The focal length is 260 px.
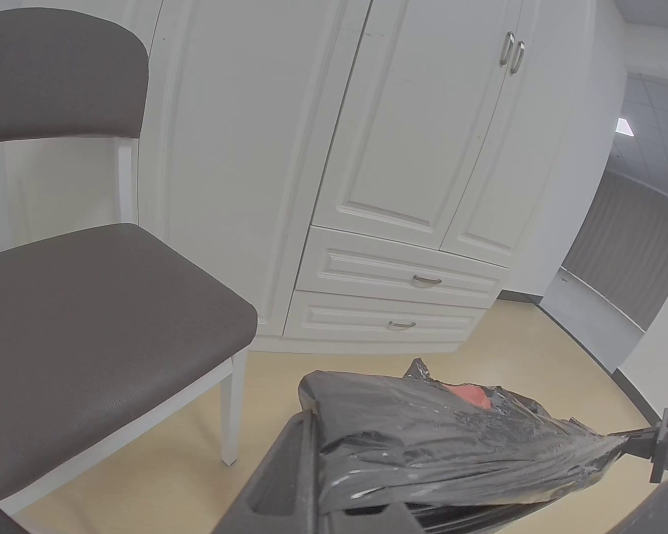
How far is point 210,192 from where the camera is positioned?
1.667 ft

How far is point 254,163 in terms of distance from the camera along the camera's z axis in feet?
1.659

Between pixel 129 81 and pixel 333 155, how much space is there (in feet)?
1.372

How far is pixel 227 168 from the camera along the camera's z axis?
19.51 inches

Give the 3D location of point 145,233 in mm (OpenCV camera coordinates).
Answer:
(-326, -63, 378)

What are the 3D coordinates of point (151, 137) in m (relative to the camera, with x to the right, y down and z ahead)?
(-0.363, -0.270, 0.416)

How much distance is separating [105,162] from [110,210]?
0.110 meters

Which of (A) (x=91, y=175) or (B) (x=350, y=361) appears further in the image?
(B) (x=350, y=361)

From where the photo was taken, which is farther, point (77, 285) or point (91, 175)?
point (91, 175)

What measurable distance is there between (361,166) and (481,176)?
369mm

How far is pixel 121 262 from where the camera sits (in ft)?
0.930

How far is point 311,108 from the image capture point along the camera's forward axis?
1.577ft

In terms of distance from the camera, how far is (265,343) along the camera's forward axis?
76.4cm

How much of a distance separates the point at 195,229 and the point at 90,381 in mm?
454

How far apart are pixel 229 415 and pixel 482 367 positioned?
1.103 meters

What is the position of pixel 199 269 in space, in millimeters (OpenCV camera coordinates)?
(-189, 2, 332)

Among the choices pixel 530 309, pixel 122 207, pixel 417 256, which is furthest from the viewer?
pixel 530 309

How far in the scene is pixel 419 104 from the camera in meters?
0.527

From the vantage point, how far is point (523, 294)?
6.412ft

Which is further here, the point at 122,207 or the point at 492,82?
the point at 492,82

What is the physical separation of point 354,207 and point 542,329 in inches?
76.69

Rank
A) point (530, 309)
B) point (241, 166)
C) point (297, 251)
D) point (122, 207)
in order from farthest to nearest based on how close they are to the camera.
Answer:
1. point (530, 309)
2. point (297, 251)
3. point (241, 166)
4. point (122, 207)

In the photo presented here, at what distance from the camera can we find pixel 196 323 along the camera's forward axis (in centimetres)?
23.8
